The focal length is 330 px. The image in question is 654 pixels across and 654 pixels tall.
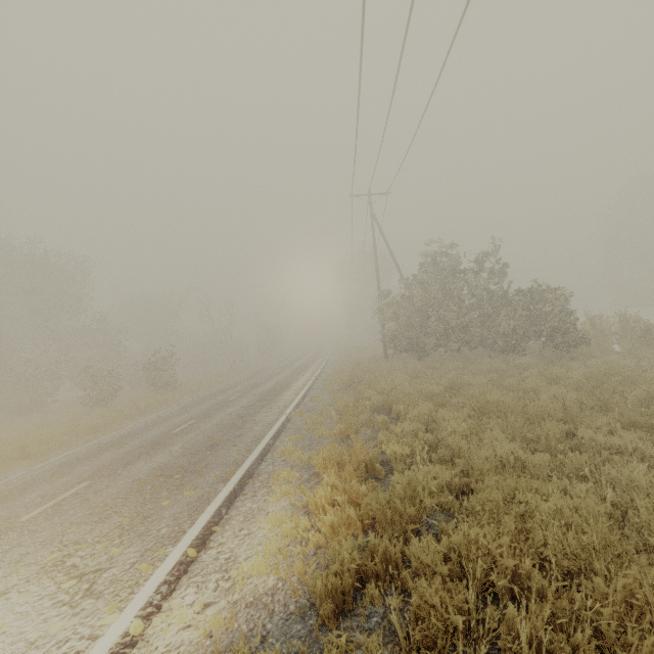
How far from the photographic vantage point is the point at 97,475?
771cm

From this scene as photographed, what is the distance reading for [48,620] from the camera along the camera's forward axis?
3.47m

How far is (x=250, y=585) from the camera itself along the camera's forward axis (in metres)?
3.80

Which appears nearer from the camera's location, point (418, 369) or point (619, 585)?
point (619, 585)

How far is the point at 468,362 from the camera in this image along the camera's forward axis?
1541 centimetres

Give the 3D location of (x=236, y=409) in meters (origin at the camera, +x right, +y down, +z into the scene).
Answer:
(-3.66, 3.33, 13.22)

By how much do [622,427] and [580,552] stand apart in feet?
13.7

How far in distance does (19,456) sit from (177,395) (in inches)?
385

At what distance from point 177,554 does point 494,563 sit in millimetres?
3895

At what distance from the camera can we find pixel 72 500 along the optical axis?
6480 mm

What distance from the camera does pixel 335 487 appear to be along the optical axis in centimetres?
536

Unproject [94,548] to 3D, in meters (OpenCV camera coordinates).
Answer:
(-3.34, 3.18, 4.70)

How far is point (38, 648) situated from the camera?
10.3 ft

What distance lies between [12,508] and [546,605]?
9.11 m

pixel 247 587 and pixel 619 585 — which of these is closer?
pixel 619 585

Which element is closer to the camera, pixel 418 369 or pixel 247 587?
pixel 247 587

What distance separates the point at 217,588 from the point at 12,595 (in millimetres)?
2493

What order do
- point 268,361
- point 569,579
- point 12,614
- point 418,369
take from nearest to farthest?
point 569,579
point 12,614
point 418,369
point 268,361

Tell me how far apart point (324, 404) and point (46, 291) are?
2833 cm

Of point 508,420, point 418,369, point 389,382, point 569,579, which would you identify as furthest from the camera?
point 418,369

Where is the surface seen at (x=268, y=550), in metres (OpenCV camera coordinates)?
(-0.77, 2.93, 4.29)

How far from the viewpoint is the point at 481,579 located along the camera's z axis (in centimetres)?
327

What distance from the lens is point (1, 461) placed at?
11727 millimetres
